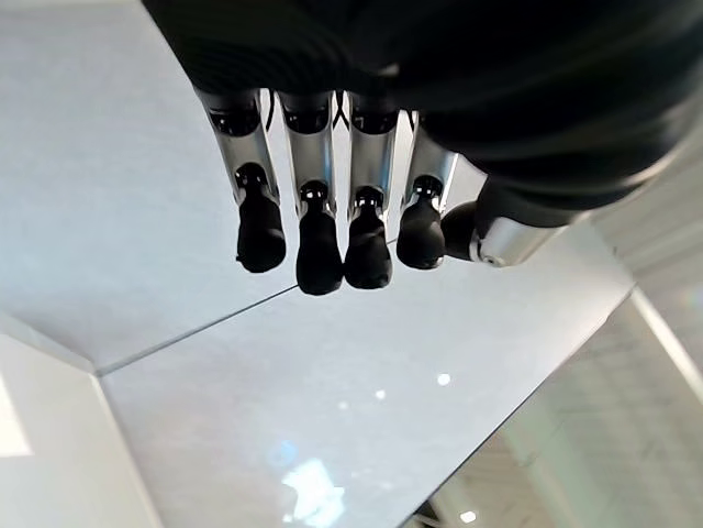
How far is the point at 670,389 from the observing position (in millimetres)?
1877

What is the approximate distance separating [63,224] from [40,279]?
0.127 metres

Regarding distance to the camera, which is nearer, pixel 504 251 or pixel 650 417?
pixel 504 251

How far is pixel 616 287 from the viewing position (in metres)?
1.600

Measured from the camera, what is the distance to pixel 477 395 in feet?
3.280

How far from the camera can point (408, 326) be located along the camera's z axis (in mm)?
995

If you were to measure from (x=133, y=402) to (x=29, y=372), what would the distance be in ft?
0.832

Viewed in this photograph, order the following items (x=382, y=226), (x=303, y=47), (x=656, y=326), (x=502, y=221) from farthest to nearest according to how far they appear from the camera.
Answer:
(x=656, y=326), (x=382, y=226), (x=502, y=221), (x=303, y=47)

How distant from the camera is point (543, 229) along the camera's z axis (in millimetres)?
90

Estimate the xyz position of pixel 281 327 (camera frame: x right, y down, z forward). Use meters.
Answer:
(-0.190, 0.108, 0.835)

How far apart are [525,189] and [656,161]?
22mm

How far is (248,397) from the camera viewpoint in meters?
0.743

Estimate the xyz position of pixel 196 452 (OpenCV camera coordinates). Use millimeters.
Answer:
(-317, 328, 666)

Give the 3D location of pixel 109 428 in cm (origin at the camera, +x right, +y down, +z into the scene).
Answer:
(-44.0, 25.6, 60.4)

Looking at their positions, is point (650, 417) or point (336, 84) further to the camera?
point (650, 417)

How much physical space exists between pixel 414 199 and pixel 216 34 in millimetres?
70

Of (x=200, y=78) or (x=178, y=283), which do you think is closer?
(x=200, y=78)

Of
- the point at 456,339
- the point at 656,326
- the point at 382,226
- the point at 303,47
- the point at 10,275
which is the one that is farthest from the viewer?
the point at 656,326

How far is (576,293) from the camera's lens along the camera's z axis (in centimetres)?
143.6

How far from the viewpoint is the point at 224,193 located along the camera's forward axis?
91.2 cm

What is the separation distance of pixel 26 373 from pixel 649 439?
2803 millimetres

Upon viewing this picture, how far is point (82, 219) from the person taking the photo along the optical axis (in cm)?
74.3

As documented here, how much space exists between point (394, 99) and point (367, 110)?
2.9cm
